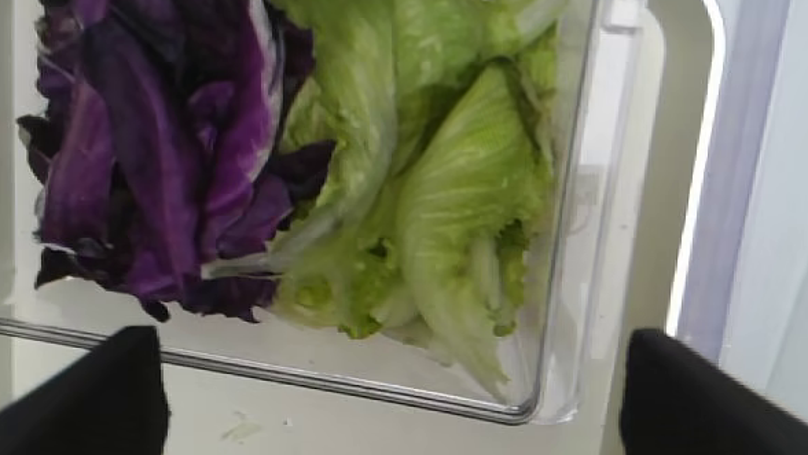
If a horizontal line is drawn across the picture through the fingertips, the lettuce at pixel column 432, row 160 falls above it.
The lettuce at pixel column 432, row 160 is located 8.3 centimeters from the end effector's fingertips.
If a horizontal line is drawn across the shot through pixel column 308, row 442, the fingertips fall above it.
